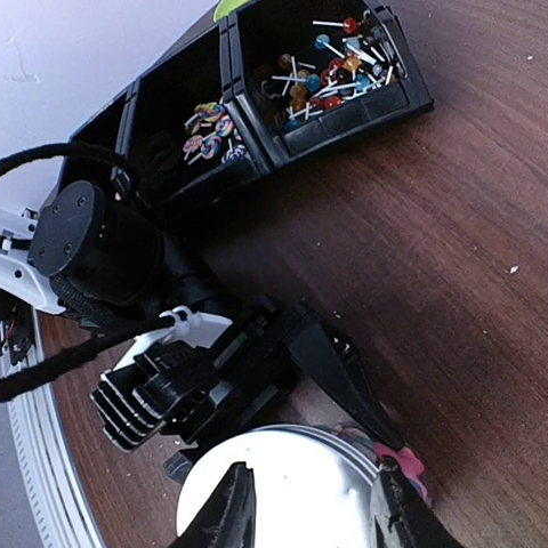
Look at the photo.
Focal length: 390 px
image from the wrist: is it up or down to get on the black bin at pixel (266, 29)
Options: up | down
up

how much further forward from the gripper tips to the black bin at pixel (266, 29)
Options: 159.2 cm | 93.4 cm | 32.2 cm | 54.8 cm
32.2 cm

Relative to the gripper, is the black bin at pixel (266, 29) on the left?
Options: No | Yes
Yes

